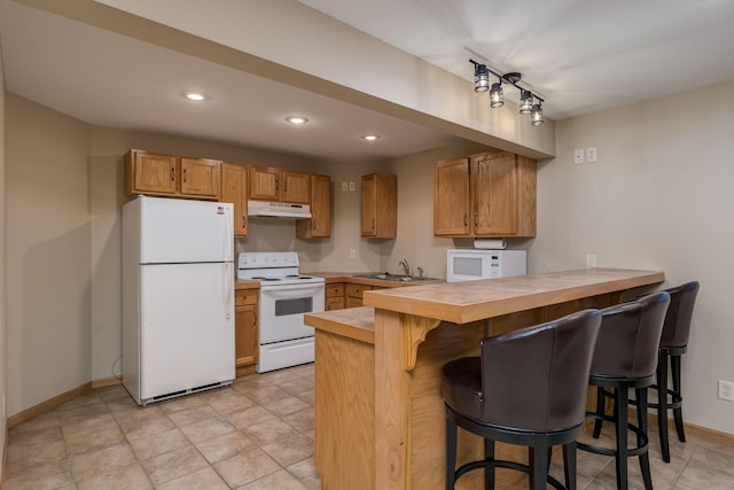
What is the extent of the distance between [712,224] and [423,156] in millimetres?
2720

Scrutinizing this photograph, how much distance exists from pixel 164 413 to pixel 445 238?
10.1 ft

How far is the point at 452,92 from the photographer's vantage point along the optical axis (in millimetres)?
2424

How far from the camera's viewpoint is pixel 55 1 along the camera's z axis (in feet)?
4.06

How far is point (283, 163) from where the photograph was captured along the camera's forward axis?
188 inches

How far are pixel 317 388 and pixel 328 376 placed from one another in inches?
5.5

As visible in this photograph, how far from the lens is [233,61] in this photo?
1641 mm

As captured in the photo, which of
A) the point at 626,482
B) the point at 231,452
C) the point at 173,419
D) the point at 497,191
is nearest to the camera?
the point at 626,482

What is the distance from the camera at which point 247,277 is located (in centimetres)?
435

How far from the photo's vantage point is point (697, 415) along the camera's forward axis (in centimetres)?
268

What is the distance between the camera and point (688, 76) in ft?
8.20

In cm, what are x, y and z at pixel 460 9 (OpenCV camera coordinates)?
(42, -106, 178)

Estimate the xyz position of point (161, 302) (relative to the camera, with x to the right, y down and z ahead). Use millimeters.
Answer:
(-1657, 462, 3174)

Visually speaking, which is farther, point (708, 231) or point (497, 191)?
point (497, 191)

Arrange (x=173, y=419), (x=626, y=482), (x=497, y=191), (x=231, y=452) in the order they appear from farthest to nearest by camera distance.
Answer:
1. (x=497, y=191)
2. (x=173, y=419)
3. (x=231, y=452)
4. (x=626, y=482)

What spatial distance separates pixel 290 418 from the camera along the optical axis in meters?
2.89

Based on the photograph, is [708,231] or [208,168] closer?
[708,231]

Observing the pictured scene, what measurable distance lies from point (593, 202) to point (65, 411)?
4.44m

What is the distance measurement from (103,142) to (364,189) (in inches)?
107

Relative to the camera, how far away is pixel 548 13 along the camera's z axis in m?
1.81

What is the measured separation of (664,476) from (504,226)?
1.96 metres

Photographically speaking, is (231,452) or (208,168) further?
(208,168)

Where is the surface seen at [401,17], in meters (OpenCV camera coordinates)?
(0.16, -1.06, 1.83)
